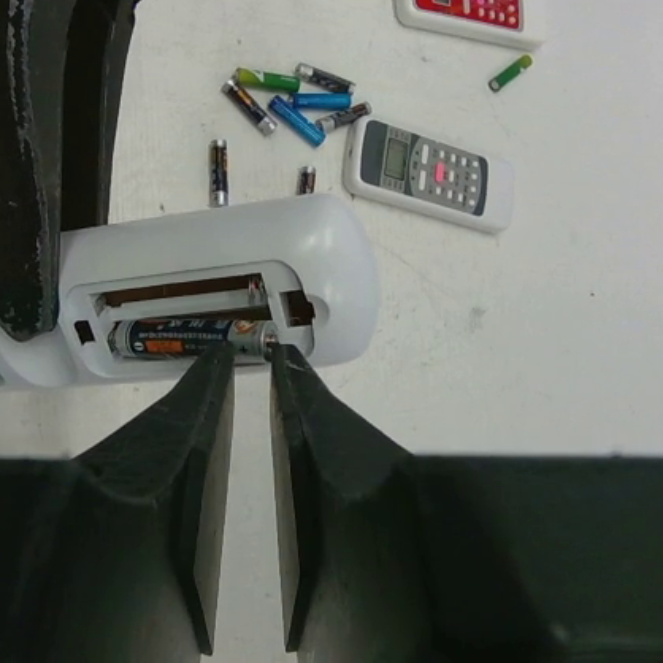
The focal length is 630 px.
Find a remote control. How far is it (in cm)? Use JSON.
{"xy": [337, 259], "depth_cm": 13.9}
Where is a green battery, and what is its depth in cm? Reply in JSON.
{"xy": [511, 70], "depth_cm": 47.9}
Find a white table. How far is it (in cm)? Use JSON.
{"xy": [551, 362], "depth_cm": 46.7}
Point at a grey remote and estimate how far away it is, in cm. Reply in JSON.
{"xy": [427, 172], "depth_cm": 42.8}
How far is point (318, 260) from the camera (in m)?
0.138
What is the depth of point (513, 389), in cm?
45.1
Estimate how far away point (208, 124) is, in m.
0.393
